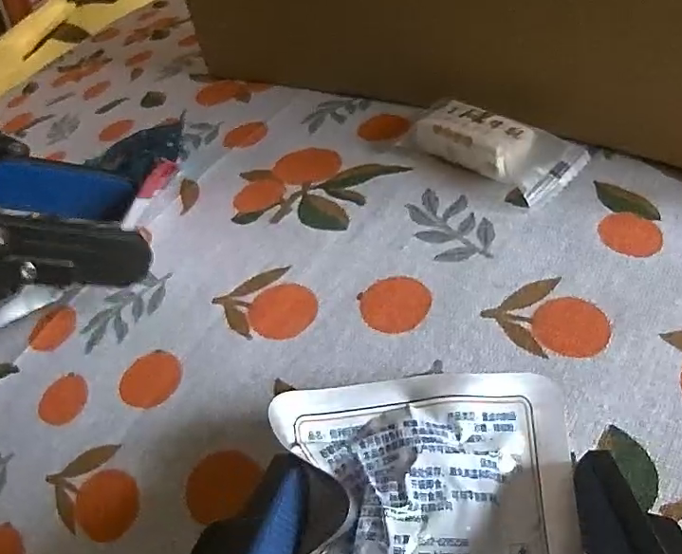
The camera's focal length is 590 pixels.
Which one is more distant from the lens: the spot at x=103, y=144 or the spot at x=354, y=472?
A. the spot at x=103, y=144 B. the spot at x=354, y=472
A
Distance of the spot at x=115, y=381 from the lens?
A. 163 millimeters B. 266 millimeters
A
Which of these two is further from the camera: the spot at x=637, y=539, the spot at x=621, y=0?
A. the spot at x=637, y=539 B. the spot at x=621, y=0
B
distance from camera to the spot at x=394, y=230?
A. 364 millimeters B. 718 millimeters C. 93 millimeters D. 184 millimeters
D
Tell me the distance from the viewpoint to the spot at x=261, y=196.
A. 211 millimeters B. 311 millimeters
A
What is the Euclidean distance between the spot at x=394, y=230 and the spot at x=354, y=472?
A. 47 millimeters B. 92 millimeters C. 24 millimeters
B
